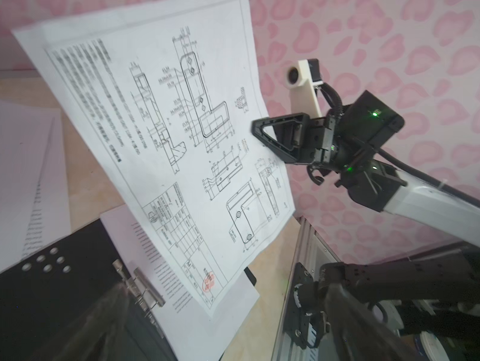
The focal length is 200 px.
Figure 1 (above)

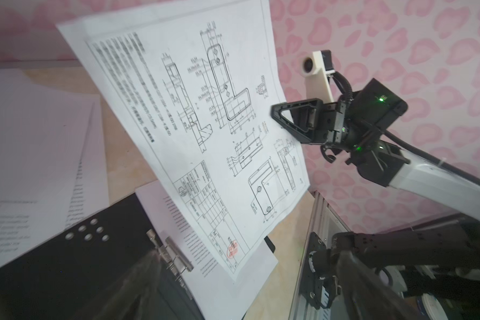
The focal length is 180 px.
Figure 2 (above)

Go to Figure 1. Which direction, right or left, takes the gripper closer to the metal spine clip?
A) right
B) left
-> B) left
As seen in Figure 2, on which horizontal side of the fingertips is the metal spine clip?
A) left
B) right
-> A) left
